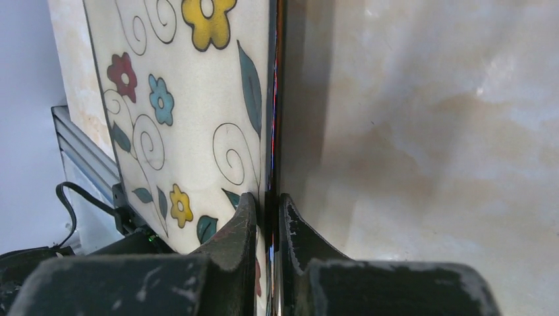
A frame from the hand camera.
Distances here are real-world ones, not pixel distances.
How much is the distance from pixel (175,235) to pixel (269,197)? 139mm.
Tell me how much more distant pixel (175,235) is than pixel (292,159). 81mm.
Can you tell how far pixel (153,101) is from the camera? 205mm.
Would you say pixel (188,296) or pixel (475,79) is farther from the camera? Pixel (475,79).
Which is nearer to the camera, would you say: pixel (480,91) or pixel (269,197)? Pixel (480,91).
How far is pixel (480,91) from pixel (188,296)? 109mm.
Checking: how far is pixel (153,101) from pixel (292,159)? 117mm.
